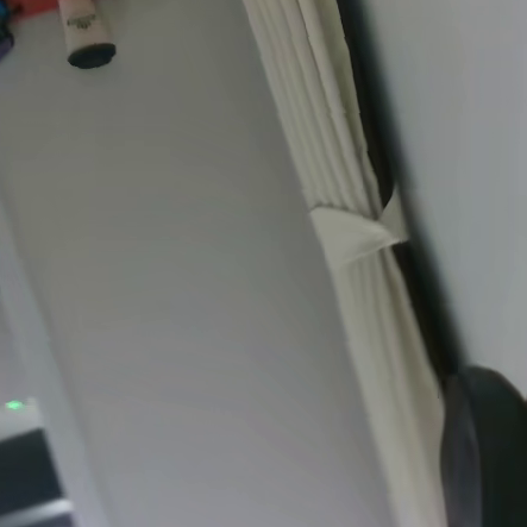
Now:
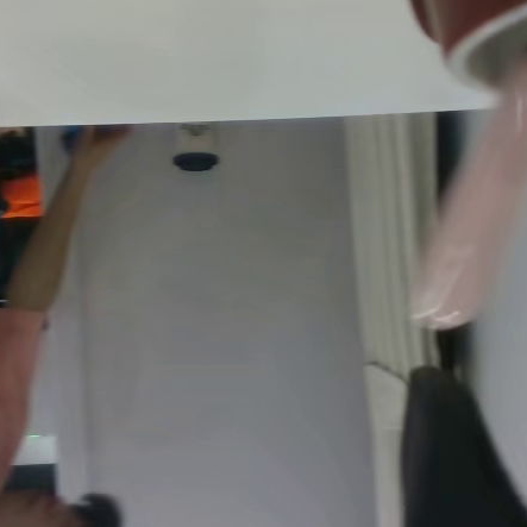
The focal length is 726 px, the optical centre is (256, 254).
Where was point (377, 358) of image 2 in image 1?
[319, 199]
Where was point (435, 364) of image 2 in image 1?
[375, 185]
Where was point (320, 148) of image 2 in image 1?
[214, 12]
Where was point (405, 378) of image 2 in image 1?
[350, 208]
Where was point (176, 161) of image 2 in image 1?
[72, 60]
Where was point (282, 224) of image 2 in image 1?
[197, 100]
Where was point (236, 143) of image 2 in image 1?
[128, 28]
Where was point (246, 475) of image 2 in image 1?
[227, 350]
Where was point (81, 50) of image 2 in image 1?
out of view
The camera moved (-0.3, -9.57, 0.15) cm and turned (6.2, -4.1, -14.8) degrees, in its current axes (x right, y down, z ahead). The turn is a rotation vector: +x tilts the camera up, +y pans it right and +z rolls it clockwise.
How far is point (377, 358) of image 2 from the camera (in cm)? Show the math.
In image 1: (319, 199)
Lens distortion: small
Without the rotation = (319, 199) rotated by (-6.2, 4.1, 14.8) degrees = (373, 301)
Disparity in y = 301 - 358 = -57 px
Pixels from centre = 301 - 254 = 47 px
Depth = (focal length * move down - pixels from centre * move ahead) / disparity = (726 * (-9.57) - 47 * 0.15) / (-57) = (-6947.82 - 7.05) / (-57) = -6954.87 / (-57) = 122.0 cm
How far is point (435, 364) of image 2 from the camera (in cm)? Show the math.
In image 1: (375, 185)
Lens distortion: small
Without the rotation = (375, 185) rotated by (-6.2, 4.1, 14.8) degrees = (432, 302)
Disparity in y = 302 - 364 = -62 px
Pixels from centre = 302 - 254 = 48 px
Depth = (focal length * move down - pixels from centre * move ahead) / disparity = (726 * (-9.57) - 48 * 0.15) / (-62) = (-6947.82 - 7.2) / (-62) = -6955.02 / (-62) = 112.2 cm
